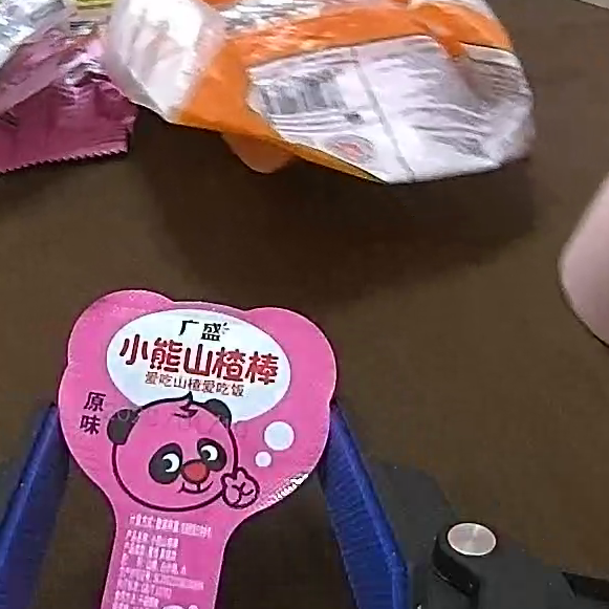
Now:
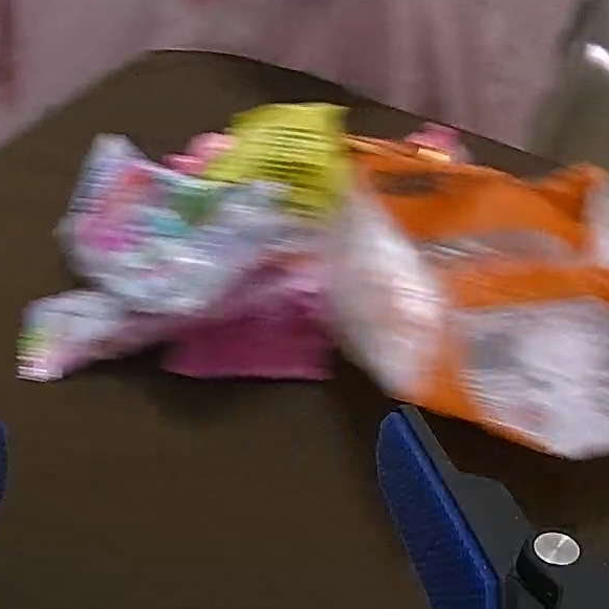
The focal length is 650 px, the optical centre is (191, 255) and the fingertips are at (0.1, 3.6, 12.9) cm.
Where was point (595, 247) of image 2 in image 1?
out of view
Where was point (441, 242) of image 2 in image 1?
[239, 1]
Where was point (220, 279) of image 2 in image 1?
[2, 61]
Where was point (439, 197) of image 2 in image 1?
out of view
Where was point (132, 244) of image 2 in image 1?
out of view
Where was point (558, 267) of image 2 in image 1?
[372, 10]
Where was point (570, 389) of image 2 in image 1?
[398, 121]
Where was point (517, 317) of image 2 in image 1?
[329, 60]
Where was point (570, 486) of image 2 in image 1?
[422, 236]
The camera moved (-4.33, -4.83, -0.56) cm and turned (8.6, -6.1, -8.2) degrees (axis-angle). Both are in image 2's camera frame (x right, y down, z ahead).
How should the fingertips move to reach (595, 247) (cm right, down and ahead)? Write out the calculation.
In image 1: out of view, so can't triangulate
Depth by eye: about 22.3 cm
Right of the camera: about 16.2 cm
Down from the camera: about -0.3 cm
From the fingertips = (right, down, depth) - fingertips = (16.2, -0.3, 22.3) - (0.1, 3.6, 12.9) = (16.1, -3.9, 9.4) cm
Between the fingers? no
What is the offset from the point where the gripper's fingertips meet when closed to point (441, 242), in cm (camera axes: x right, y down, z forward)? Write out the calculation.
In image 1: (239, 1)
Lens distortion: too large to triangulate
Depth by eye: about 23.2 cm
Right of the camera: about 9.4 cm
Down from the camera: about -0.5 cm
From the fingertips = (right, down, depth) - fingertips = (9.4, -0.5, 23.2) - (0.1, 3.6, 12.9) = (9.3, -4.1, 10.3) cm
Between the fingers? no
